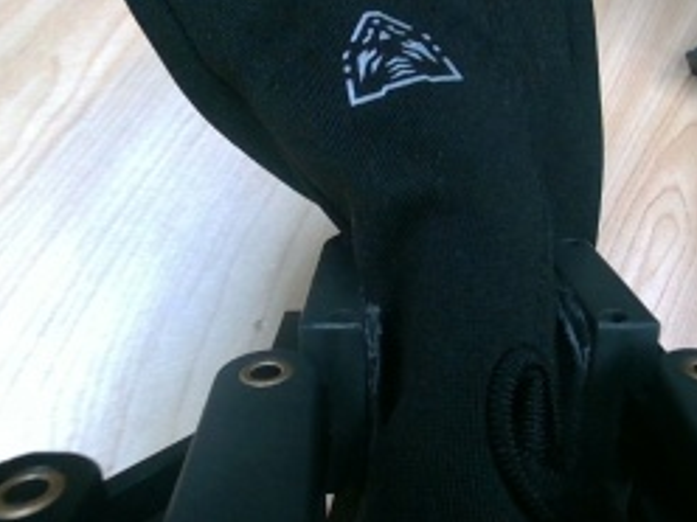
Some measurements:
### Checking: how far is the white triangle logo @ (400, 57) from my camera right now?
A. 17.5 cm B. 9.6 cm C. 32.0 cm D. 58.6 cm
B. 9.6 cm

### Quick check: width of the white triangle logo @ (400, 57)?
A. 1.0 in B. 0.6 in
B. 0.6 in

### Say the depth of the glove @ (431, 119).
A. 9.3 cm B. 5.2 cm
A. 9.3 cm

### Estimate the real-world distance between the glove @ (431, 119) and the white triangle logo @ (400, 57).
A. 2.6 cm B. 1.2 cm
B. 1.2 cm

